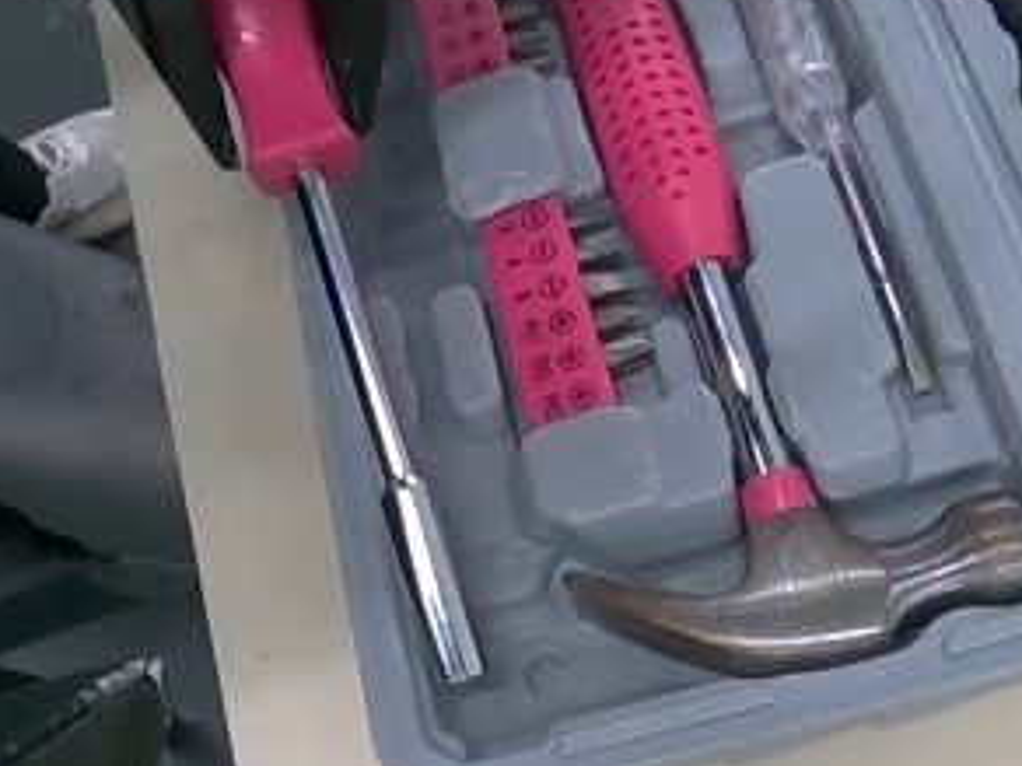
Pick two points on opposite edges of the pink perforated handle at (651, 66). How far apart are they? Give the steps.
Real span: about 2.2 cm
Edges: (581, 90), (691, 54)
Apparent span = sqrt((691 - 581)^2 + (90 - 54)^2) = 116 px
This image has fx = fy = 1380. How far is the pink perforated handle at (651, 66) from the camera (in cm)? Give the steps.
Depth = focal length * real span / apparent span = 1380 * 2.2 / 116 = 26.2 cm
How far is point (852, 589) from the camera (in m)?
0.22
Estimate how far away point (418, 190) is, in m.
0.27
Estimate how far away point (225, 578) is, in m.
0.26
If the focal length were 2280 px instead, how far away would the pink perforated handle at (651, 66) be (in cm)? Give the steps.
Depth = focal length * real span / apparent span = 2280 * 2.2 / 116 = 43.2 cm
